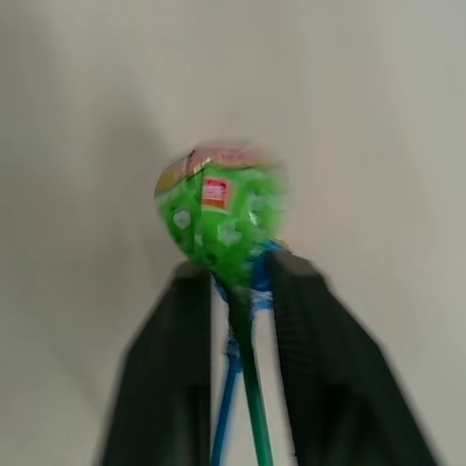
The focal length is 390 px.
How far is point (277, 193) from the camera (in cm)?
9.1
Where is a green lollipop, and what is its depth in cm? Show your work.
Position in the image: (219, 198)
Opposite edges: (161, 174), (275, 234)
Size in the image = √((275 - 161)² + (234 - 174)²) = 129 px
Physical size ≈ 3.0 cm
Distance = focal length × physical size / size in the image = 390 × 3.0 / 129 = 9.1 cm
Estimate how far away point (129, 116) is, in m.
0.122
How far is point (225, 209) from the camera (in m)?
0.085
